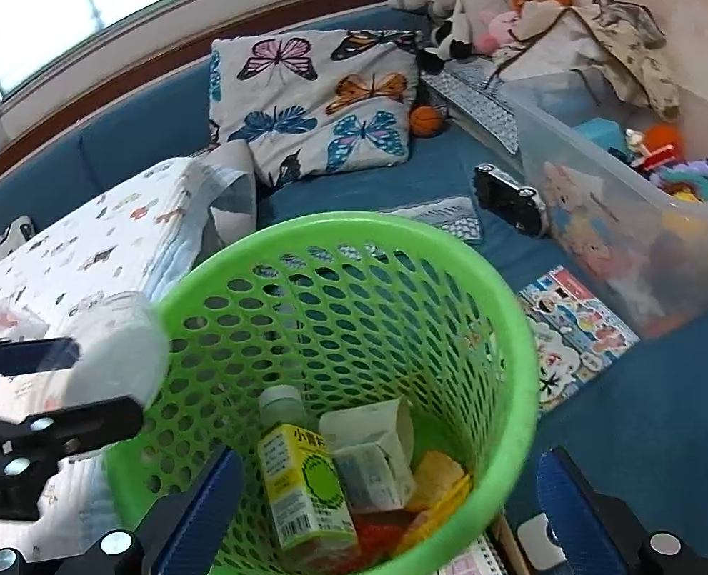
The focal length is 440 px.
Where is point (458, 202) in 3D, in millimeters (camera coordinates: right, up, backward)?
(204, 171, -848)

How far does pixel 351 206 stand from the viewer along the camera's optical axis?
955 millimetres

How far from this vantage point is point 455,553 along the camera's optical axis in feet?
0.50

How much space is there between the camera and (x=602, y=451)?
420 millimetres

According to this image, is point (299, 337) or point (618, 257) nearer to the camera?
point (299, 337)

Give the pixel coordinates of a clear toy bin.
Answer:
(671, 217)

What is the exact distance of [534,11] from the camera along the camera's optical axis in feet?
2.44

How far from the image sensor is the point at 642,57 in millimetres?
542

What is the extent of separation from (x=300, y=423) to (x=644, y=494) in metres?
0.38

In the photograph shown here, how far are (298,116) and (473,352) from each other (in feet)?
3.21

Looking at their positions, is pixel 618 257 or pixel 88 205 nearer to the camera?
pixel 618 257

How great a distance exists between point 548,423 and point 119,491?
0.45 meters

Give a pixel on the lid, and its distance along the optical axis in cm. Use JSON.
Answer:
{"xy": [119, 348], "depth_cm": 17.8}

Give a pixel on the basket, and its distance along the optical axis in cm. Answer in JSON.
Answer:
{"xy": [486, 318], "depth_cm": 25.2}

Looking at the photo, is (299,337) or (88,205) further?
(88,205)

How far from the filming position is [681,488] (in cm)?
35.2

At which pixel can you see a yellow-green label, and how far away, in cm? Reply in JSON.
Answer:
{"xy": [299, 467], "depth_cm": 30.6}

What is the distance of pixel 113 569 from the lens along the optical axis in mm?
60

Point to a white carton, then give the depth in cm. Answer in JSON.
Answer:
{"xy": [370, 446], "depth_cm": 35.0}

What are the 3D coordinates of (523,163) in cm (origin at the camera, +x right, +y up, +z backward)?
(28.9, 22.2, -70.8)

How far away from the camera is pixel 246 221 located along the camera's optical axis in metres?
0.85

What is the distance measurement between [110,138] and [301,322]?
1.21 m
